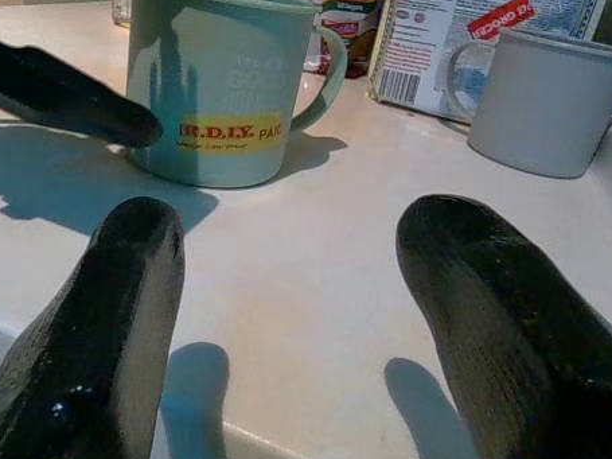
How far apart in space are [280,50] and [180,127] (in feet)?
0.17

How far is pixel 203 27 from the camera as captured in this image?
0.20 meters

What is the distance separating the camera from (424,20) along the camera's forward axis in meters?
0.41

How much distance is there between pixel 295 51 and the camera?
8.69 inches

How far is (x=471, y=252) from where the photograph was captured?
0.08 metres

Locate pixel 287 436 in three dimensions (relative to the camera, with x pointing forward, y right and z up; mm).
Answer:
(125, -5, -46)

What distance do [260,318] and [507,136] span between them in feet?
0.85

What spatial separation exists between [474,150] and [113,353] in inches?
13.99

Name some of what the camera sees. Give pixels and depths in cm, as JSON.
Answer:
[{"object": "green mug", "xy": [219, 82], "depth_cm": 20.8}]

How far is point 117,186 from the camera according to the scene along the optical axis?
215mm

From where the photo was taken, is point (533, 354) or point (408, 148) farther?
point (408, 148)

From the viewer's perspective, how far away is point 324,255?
0.664 feet

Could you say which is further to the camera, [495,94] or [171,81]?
[495,94]

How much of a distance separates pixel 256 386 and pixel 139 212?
0.06 metres

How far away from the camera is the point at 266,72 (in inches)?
8.43

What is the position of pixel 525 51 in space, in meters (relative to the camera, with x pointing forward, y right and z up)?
(0.338, 0.135, 0.110)

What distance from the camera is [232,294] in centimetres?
16.7

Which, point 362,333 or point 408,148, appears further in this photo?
point 408,148
